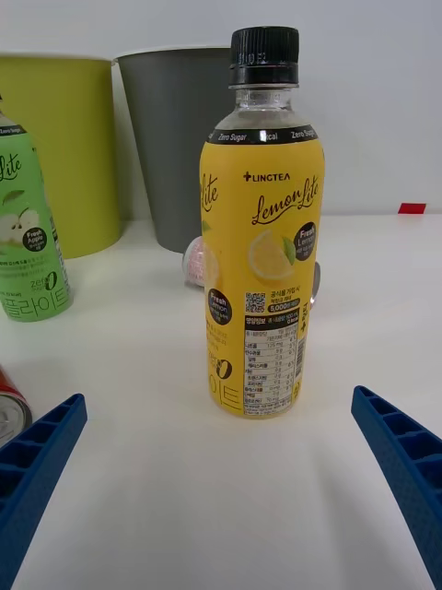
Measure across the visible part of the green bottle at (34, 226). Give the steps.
Actual size ~ 15.2 cm
Opposite edges: (34, 150), (34, 320)
Size in the image = 320 - 150 = 170 px
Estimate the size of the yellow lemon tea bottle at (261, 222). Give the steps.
Actual size ~ 20.5 cm
Opposite edges: (261, 27), (261, 417)
Size in the image = 417 - 27 = 390 px
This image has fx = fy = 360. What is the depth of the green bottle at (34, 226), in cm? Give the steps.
Depth = focal length * actual size / size in the image = 360 * 15.2 / 170 = 32.2 cm
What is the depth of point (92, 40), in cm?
48.1
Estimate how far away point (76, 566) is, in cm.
16.1
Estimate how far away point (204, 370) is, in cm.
27.8
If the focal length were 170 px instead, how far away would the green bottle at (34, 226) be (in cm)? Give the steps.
Depth = focal length * actual size / size in the image = 170 * 15.2 / 170 = 15.2 cm
